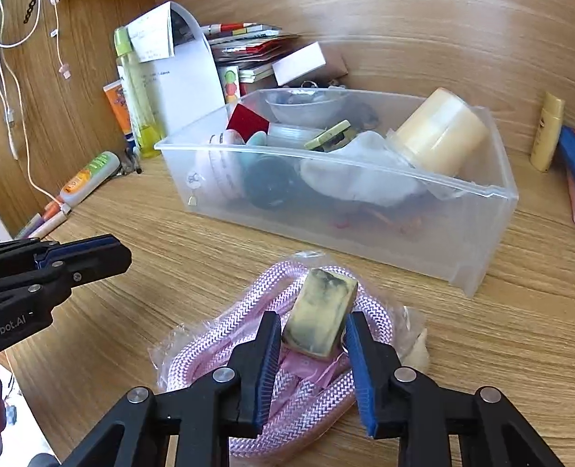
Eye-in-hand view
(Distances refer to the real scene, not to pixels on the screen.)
- How far apart, point to point, are the point at [388, 422] and the point at [390, 34]? Reply in plain English.
- Straight-line distance, the point at [388, 422] to the point at [390, 34]: 40.3 cm.
- depth from camera for the point at [390, 34]
Answer in a sentence.
- The distance between the camera and the point at [390, 34] comes out to 29.1 cm.
- Tell me the distance from the viewpoint to the point at [530, 339]. Answer in a sentence.
- In this image, the depth of the point at [530, 339] is roughly 11.8 cm.
- What depth does the camera see the point at [235, 309] at? Answer in a sentence.
- The camera is separated from the point at [235, 309] by 14.3 cm.
- How far away from the viewer does the point at [362, 203] sit? Answer in a sentence.
- Seen from the camera, the point at [362, 203] lies at a depth of 15.7 cm.
- Hey, which is nearer the camera, the point at [388, 422] or the point at [158, 362]? Answer in a sentence.
- When the point at [388, 422] and the point at [158, 362] are compared by distance to the camera, the closer is the point at [388, 422].
